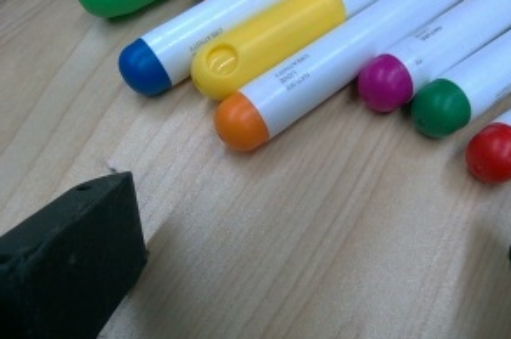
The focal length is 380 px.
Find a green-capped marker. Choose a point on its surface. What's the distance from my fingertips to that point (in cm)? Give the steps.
Where the fingertips would meet: at (333, 204), depth ≈ 11.2 cm
Green-capped marker: at (441, 109), depth ≈ 9.7 cm
Forward = object depth − fingertip depth = 9.7 − 11.2 = -1.5 cm
Right of the fingertips ≈ 2.7 cm
Down from the fingertips ≈ -2.5 cm
Total distance = √(forward² + right² + down²) = √((-1.5)² + 2.7² + (-2.5)²) = 4.0 cm
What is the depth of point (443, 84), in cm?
9.8
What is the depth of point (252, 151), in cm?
10.6
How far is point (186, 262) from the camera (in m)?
0.09
